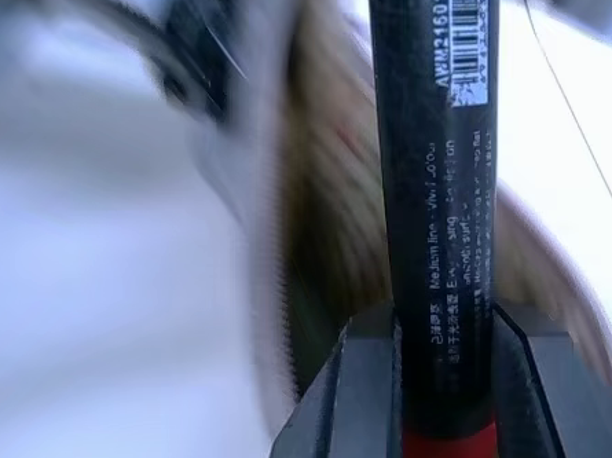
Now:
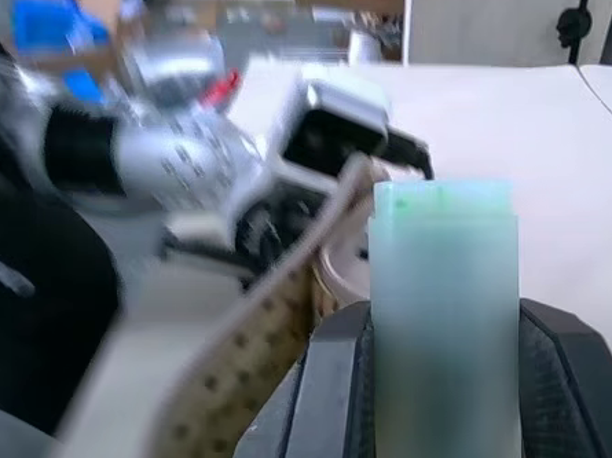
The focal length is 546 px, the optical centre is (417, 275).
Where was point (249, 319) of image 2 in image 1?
moved
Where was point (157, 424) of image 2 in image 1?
moved
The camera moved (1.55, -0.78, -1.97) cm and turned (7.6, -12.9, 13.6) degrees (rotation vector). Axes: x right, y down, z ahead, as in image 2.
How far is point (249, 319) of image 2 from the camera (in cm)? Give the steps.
Same point in image 1: it moved, so can't triangulate
Depth by eye ~ 14.7 cm
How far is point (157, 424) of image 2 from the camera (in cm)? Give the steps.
Same point in image 1: it moved, so can't triangulate
Depth by eye ~ 12.4 cm
